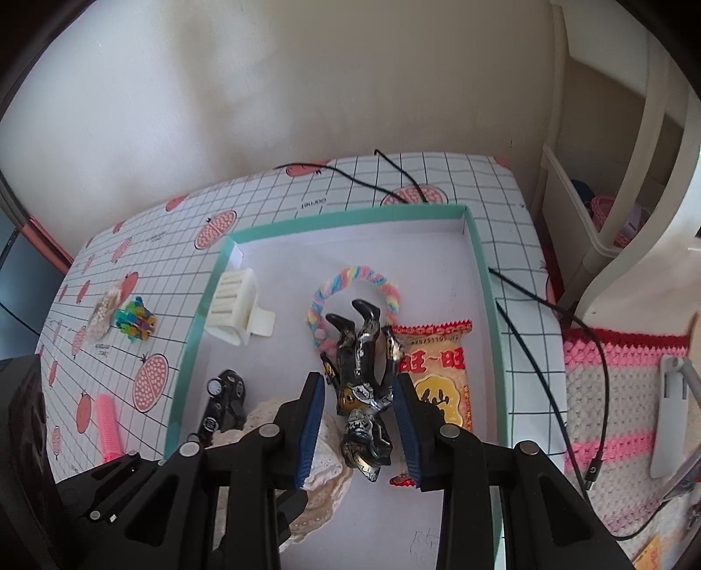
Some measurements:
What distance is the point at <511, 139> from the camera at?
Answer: approximately 289 millimetres
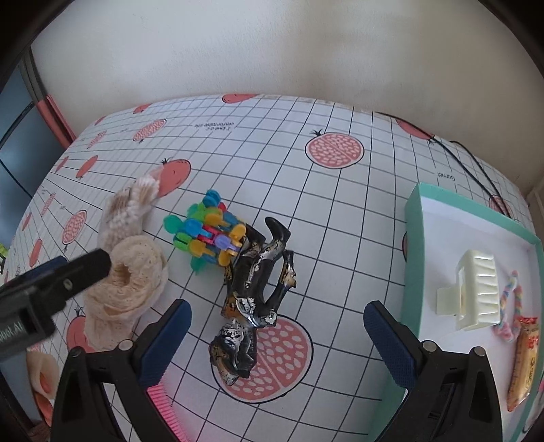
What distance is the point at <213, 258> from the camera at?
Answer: approximately 130 millimetres
